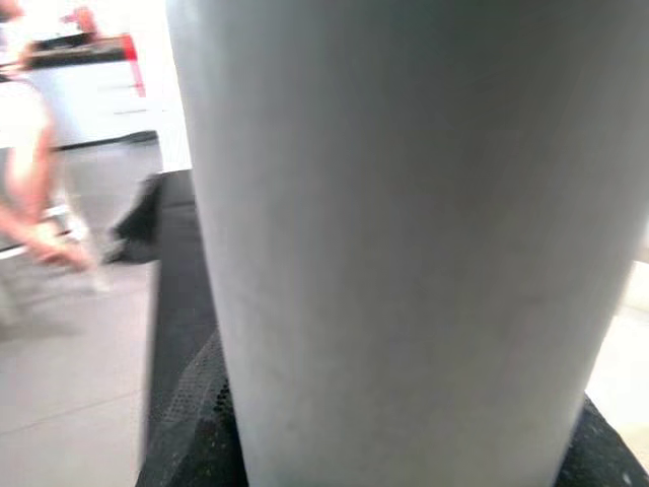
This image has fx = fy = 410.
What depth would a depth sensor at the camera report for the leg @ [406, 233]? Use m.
0.046 m
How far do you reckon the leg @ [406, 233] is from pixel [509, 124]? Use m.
0.016 m
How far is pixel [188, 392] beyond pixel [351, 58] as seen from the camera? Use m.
0.023 m
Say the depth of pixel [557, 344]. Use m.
0.054 m
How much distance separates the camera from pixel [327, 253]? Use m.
0.049 m
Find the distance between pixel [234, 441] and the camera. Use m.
0.062 m
